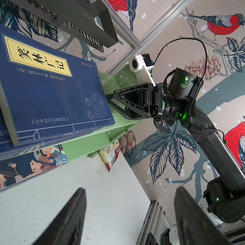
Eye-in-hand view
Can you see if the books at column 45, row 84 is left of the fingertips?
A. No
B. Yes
B.
